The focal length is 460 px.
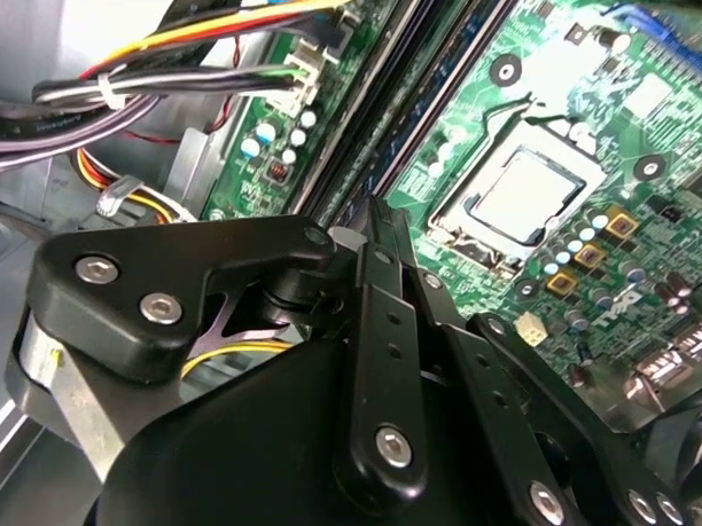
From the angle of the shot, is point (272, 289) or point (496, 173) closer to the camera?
point (272, 289)

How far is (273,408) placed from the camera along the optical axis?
70 millimetres

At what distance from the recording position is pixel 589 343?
0.244 meters

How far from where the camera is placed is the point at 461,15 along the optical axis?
154 mm

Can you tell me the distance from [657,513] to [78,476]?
226mm

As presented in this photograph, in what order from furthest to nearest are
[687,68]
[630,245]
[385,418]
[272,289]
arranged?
[630,245], [687,68], [272,289], [385,418]

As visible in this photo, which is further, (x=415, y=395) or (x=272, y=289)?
(x=272, y=289)

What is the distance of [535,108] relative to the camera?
17.5 centimetres

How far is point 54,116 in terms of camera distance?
133 millimetres

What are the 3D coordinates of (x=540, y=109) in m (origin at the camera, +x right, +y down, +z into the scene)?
(0.074, -0.060, 0.176)

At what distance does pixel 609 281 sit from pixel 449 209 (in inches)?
3.56

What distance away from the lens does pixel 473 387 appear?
86 mm

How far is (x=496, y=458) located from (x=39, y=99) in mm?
150

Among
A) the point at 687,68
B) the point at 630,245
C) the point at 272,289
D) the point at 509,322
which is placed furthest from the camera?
the point at 509,322

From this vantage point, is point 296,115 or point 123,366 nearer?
point 123,366

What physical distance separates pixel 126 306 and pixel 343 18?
122 millimetres

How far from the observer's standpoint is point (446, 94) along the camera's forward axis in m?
0.172

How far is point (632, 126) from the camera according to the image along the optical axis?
179 millimetres

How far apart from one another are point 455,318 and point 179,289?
0.072 m

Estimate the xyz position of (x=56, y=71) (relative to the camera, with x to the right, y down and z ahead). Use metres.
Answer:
(-0.132, -0.086, 0.198)

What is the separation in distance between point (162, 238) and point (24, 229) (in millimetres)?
91

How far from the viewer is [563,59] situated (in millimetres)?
166

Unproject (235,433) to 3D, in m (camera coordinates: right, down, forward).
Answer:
(-0.016, 0.024, 0.064)
